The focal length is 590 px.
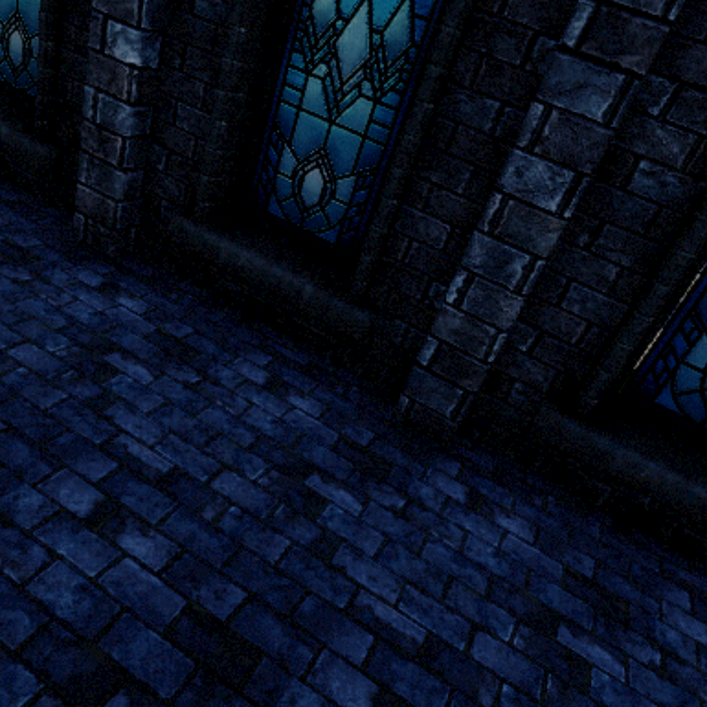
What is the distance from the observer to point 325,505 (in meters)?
3.21

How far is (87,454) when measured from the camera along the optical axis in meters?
2.97

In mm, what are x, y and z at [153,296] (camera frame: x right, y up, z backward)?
(-1521, 435, -4406)

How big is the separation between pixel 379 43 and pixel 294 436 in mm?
2541

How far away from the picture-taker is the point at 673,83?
2.98 metres

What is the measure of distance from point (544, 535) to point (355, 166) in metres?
2.70

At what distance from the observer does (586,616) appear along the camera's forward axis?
316cm

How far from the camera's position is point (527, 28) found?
10.3ft

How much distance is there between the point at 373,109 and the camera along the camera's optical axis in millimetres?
3879

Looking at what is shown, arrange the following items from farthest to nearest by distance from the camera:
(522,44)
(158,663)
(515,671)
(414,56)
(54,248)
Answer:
(54,248)
(414,56)
(522,44)
(515,671)
(158,663)

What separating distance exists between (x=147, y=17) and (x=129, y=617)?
11.9 feet

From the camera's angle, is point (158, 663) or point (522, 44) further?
point (522, 44)

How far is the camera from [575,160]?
3.04 m

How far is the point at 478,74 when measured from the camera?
3330mm

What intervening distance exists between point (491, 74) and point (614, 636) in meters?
3.10

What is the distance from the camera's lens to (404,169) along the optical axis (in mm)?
3609

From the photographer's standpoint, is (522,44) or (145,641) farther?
(522,44)

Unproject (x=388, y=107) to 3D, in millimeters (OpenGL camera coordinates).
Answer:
(223, 1619, -3834)

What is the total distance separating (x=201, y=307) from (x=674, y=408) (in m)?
3.37

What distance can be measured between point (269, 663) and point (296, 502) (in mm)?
895

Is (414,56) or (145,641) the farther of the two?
(414,56)

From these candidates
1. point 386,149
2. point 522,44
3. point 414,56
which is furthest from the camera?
point 386,149

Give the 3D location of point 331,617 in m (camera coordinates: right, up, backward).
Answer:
(-0.10, -1.18, -2.66)
